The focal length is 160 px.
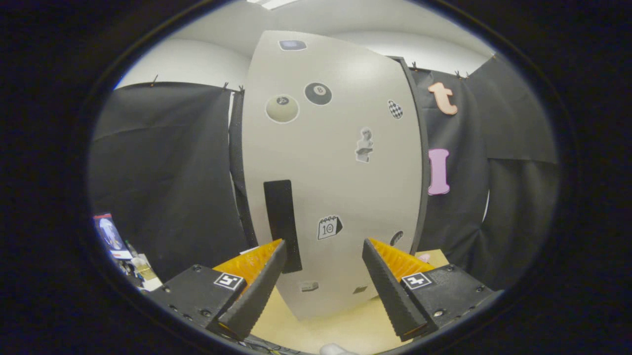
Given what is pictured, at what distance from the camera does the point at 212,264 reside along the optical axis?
0.872 m

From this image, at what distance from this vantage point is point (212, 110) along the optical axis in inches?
36.40

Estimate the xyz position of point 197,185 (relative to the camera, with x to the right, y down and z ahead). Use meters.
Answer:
(-0.844, 0.013, 0.880)

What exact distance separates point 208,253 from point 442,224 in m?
1.643

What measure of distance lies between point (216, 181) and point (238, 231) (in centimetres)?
46.0

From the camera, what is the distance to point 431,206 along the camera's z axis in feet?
2.677

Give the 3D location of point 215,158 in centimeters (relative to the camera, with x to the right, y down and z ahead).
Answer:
(-75.1, -21.3, 97.0)

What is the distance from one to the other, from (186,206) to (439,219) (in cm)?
167.1

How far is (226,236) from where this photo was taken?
99.2 cm

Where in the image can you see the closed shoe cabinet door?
(331, 172)

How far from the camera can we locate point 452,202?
0.766 meters

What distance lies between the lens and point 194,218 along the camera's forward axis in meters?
0.848

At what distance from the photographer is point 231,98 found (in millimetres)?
1070

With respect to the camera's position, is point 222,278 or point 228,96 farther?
point 228,96

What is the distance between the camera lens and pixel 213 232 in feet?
3.048

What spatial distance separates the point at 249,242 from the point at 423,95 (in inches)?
67.72

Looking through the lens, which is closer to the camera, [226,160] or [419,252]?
[419,252]

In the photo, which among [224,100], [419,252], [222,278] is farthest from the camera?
[224,100]
